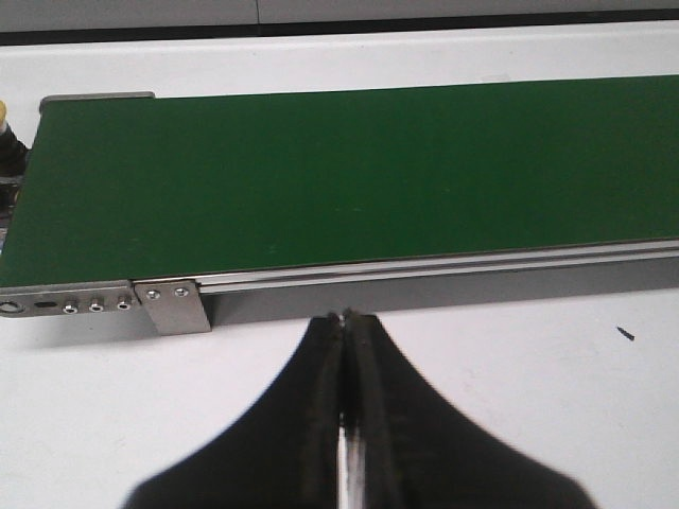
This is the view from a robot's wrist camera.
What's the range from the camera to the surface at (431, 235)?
0.318 m
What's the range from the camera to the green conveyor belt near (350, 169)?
0.348 m
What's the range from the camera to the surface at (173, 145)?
0.353 m
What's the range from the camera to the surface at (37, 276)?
0.291 m
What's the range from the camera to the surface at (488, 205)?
0.334 m
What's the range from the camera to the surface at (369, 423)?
0.077 m
